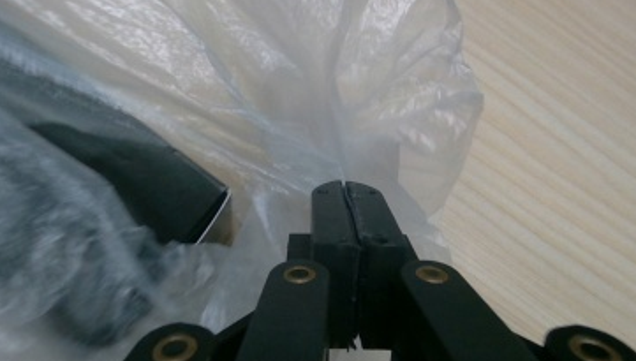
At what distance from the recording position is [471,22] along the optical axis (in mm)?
209

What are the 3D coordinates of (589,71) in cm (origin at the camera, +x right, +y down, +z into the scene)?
(15.1, -6.1, 21.6)

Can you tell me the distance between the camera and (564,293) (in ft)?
0.562

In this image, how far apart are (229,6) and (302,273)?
14.9 cm

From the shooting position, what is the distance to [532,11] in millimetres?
221

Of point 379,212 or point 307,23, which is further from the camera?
point 307,23

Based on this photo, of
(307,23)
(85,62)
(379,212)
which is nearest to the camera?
(379,212)

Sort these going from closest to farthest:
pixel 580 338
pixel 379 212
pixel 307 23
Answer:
pixel 580 338, pixel 379 212, pixel 307 23

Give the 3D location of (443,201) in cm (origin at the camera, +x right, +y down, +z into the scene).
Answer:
(5.6, 1.0, 17.3)

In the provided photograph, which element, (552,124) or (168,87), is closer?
(168,87)

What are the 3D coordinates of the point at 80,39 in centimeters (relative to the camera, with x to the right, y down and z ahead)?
(-10.2, -6.1, 16.2)

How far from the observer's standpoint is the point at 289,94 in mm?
174

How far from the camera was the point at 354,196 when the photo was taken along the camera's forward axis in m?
0.102

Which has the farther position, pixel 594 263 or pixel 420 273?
pixel 594 263

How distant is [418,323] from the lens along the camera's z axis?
6.3cm

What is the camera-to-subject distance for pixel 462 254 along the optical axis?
0.547ft

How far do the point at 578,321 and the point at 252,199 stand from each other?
0.152 m

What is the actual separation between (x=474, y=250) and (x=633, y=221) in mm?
90

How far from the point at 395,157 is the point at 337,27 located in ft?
0.227

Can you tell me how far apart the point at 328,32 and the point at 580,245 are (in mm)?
155

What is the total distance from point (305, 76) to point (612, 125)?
0.546ft

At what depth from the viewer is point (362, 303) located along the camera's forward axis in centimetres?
7.9

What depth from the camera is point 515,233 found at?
6.91 inches
